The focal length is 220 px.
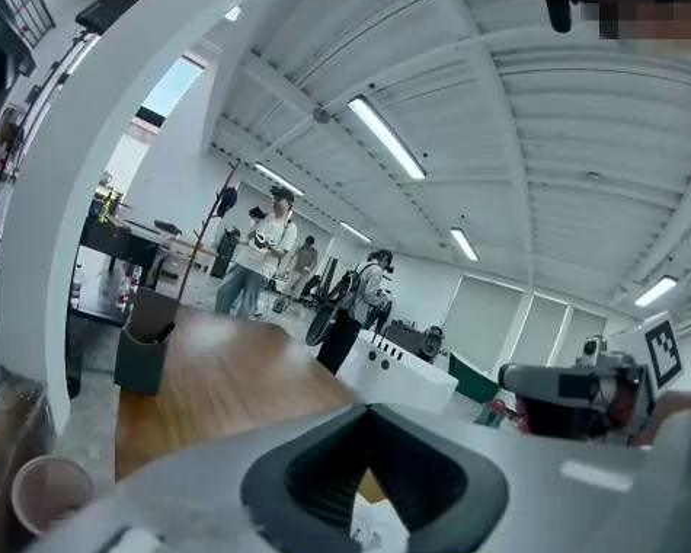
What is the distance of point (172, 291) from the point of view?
273.1cm

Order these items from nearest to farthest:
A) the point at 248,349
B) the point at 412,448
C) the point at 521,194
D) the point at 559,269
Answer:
the point at 412,448 < the point at 248,349 < the point at 521,194 < the point at 559,269

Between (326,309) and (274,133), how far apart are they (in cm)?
312.3

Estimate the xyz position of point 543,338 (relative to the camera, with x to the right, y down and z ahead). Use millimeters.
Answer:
(3833, 1158, 3222)

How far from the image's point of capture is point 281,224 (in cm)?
210.4

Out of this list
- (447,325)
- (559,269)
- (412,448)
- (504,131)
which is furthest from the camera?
(447,325)

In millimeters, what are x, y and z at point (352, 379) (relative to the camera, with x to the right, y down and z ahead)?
(77, 1192, 2383)

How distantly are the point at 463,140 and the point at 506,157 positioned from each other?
0.52 meters

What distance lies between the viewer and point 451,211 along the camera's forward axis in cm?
323.9

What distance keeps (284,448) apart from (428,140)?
273.4 centimetres

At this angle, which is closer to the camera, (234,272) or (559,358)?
(234,272)

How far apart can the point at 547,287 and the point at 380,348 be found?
3.83 metres

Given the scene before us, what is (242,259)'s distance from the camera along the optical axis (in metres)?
2.03

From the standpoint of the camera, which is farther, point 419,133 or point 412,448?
point 419,133

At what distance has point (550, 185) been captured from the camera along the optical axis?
5.483 feet

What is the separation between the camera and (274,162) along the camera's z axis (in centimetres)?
399.8

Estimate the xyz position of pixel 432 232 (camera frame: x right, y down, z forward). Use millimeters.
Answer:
(1672, -872, 4005)

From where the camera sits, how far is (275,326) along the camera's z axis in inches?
37.73

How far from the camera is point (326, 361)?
78.84 inches

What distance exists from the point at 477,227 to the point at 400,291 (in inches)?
89.51

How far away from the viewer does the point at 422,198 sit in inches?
129.68

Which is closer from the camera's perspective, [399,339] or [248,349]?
[248,349]

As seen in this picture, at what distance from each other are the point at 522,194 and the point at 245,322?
2723 mm
